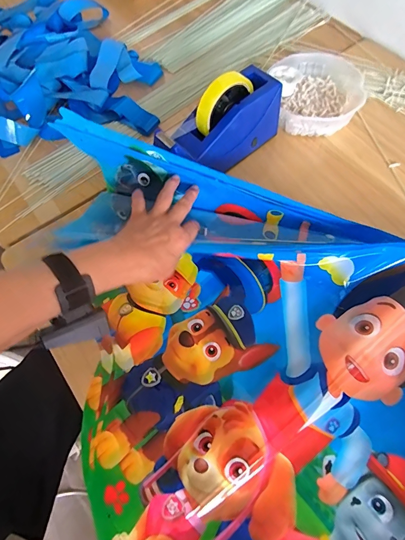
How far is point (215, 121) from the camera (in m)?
0.467
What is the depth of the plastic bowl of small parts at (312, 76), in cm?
58.2
